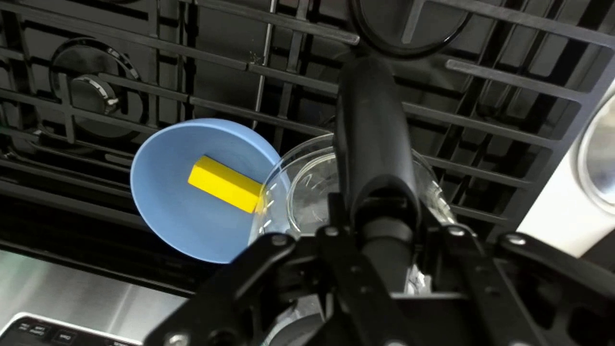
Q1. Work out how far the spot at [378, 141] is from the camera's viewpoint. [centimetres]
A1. About 15.3 centimetres from the camera.

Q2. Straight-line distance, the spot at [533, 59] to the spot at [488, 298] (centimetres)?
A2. Straight line: 36.7 centimetres.

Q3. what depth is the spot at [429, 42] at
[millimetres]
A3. 357 millimetres, roughly.

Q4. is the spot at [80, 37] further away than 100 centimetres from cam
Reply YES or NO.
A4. NO

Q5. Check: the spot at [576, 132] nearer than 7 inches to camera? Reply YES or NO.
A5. NO

